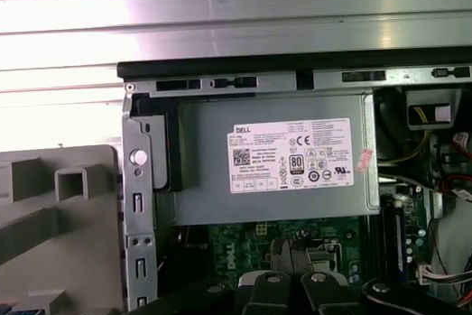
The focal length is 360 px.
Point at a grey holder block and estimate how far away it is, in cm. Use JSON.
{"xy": [88, 181], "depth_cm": 33.5}
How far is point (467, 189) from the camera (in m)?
0.306
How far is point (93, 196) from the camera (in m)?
0.341
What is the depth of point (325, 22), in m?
0.387
